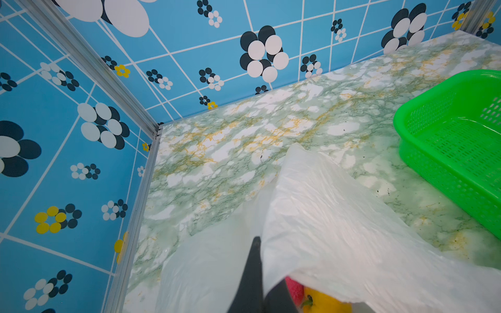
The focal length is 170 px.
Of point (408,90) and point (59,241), point (59,241) is higher.
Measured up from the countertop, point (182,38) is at 0.21 metres.
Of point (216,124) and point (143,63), point (143,63) is higher.
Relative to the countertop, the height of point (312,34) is 0.12 metres.
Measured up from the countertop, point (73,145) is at 0.15 metres.
